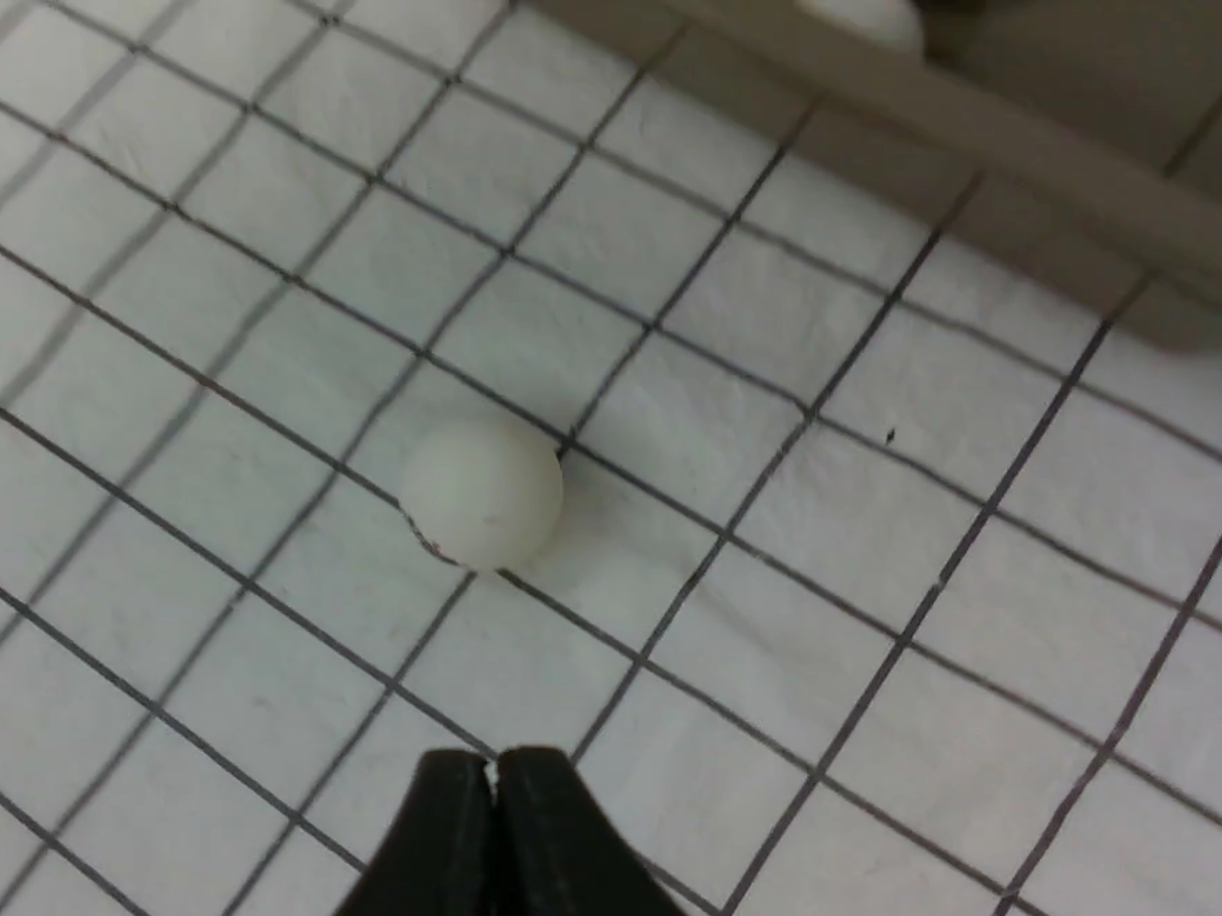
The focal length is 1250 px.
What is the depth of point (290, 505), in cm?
36.6
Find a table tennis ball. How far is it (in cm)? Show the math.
Pixel: (484, 471)
Edge pixels: (400, 494), (562, 494)
Apparent span = 562 - 400 = 162 px
Physical span ≈ 4.4 cm
Distance from the camera = focal length · physical span / apparent span = 1250 · 4.4 / 162 = 34.0 cm
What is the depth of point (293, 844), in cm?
32.8
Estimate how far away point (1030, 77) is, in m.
0.379
